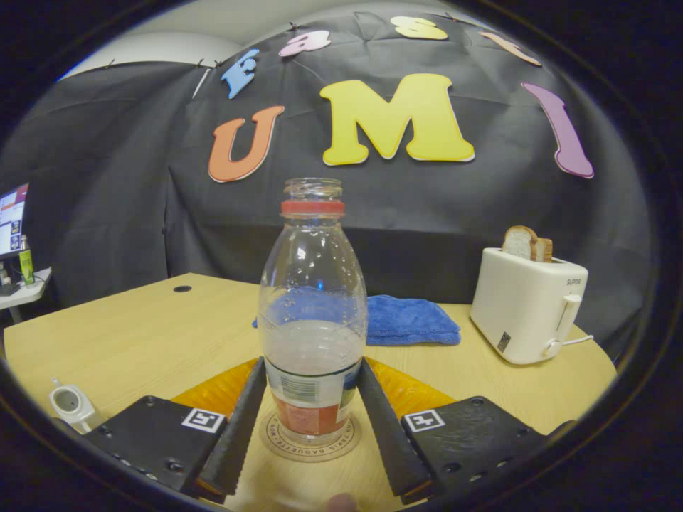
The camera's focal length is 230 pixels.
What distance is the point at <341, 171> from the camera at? about 53.9 cm
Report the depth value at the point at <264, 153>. about 60.1 cm
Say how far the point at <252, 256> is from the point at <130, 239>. about 52.7 cm
